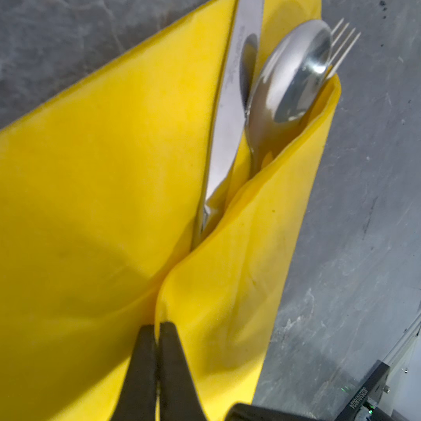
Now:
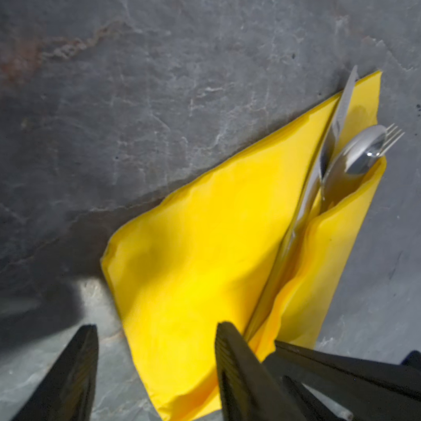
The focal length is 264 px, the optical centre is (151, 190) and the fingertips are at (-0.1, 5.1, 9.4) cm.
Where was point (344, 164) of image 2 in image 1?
[272, 92]
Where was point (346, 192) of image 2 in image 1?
[287, 138]
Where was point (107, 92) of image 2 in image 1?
out of view
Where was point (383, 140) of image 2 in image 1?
[327, 43]
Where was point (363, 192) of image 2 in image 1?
[312, 133]
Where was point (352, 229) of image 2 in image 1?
[302, 187]
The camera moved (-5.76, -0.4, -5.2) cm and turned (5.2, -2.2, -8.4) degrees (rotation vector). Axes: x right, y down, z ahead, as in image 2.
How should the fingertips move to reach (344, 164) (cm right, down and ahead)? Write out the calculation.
Match in image 1: (272, 92)
Lens distortion: small
Without the rotation = (272, 92) rotated by (-5.2, 2.2, 8.4) degrees = (292, 136)
Disparity in x = 292 - 344 = -52 px
Pixels from centre = 292 - 151 = 141 px
Depth = (focal length * move right - pixels from centre * move ahead) / disparity = (264 * (-5.76) - 141 * (-5.2)) / (-52) = (-1520.64 - (-733.2)) / (-52) = -787.44 / (-52) = 15.1 cm
Right of the camera = (x - centre x) * depth / focal length = (344 - 151) * 15.1 / 264 = 11.0 cm
Down from the camera = (y - centre y) * depth / focal length = (164 - 190) * 15.1 / 264 = -1.5 cm
From the fingertips = (right, down, depth) - fingertips = (11.0, -1.5, 15.1) - (-0.1, 5.1, 9.4) = (11.1, -6.6, 5.7) cm
Is that point where the fingertips would close? no
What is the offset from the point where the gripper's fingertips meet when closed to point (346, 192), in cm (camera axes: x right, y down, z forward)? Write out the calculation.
Match in image 1: (287, 138)
Lens distortion: small
Without the rotation = (287, 138) rotated by (-5.2, 2.2, 8.4) degrees = (303, 183)
Disparity in x = 303 - 346 = -43 px
Pixels from centre = 303 - 151 = 152 px
Depth = (focal length * move right - pixels from centre * move ahead) / disparity = (264 * (-5.76) - 152 * (-5.2)) / (-43) = (-1520.64 - (-790.4)) / (-43) = -730.24 / (-43) = 17.0 cm
Right of the camera = (x - centre x) * depth / focal length = (346 - 151) * 17.0 / 264 = 12.6 cm
Down from the camera = (y - centre y) * depth / focal length = (192 - 190) * 17.0 / 264 = 0.1 cm
From the fingertips = (right, down, depth) - fingertips = (12.6, 0.1, 17.0) - (-0.1, 5.1, 9.4) = (12.7, -5.0, 7.6) cm
Is that point where the fingertips would close? no
